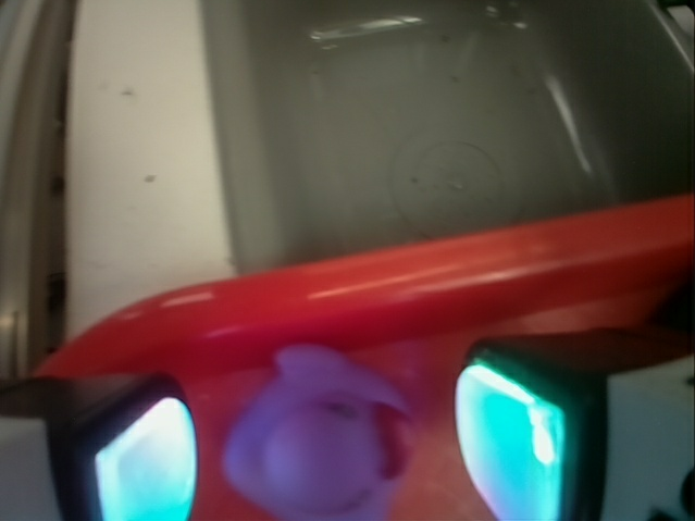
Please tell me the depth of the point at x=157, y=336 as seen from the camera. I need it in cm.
about 6 cm

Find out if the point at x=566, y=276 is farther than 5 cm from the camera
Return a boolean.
true

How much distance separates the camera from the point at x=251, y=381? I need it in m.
about 0.08 m

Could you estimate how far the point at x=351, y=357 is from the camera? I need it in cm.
about 8 cm

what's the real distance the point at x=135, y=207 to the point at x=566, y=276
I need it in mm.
about 103 mm

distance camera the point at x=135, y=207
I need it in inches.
about 4 in

